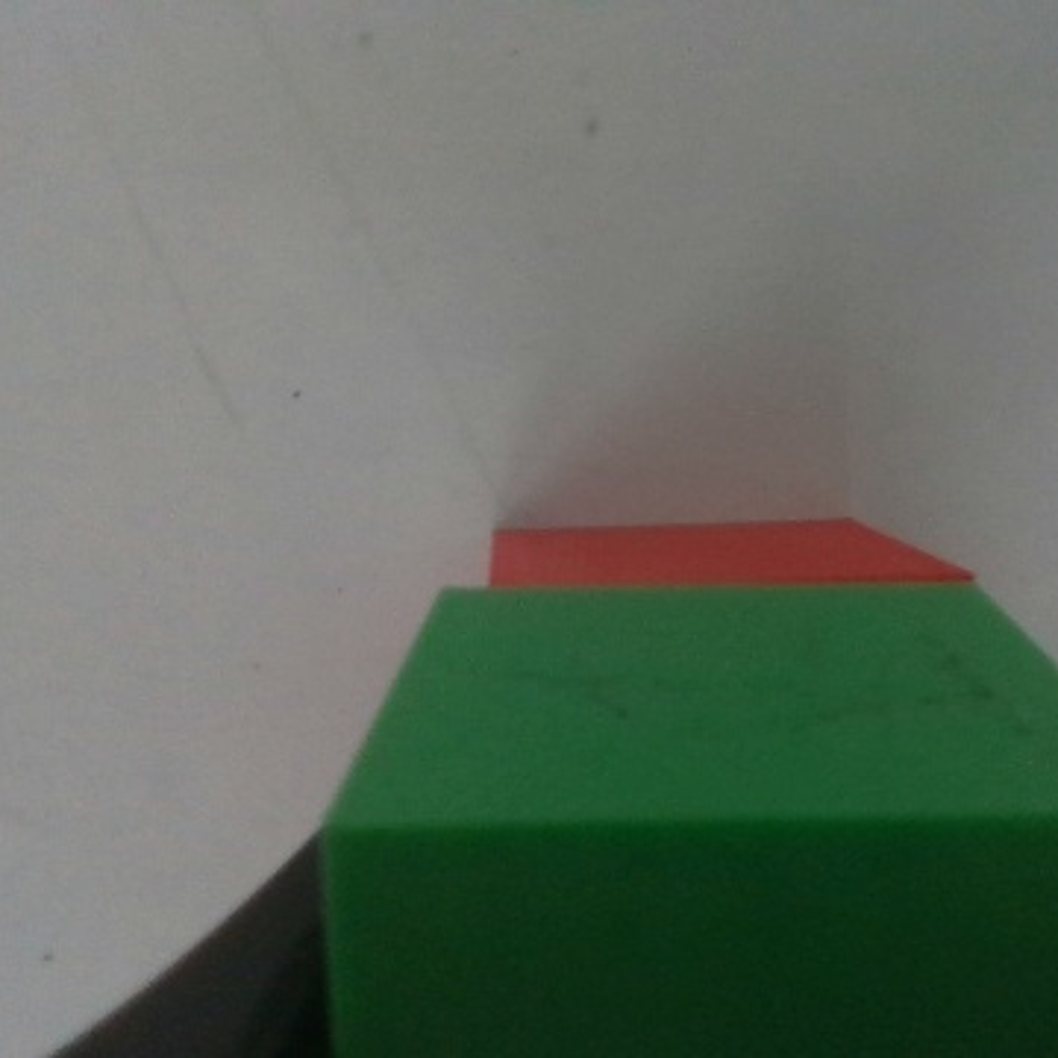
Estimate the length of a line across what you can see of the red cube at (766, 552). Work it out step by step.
Real size ≈ 5.7 cm
Opposite edges: (491, 556), (920, 550)
Size in pixels = sqrt((920 - 491)^2 + (556 - 550)^2) = 429 px
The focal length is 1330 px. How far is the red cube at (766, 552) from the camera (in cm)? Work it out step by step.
Distance from the camera = focal length * real size / size in pixels = 1330 * 5.7 / 429 = 17.7 cm
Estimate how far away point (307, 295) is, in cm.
17.0
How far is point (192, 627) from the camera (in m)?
0.173
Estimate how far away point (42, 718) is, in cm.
17.3
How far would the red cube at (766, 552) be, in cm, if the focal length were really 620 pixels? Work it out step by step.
Distance from the camera = focal length * real size / size in pixels = 620 * 5.7 / 429 = 8.2 cm
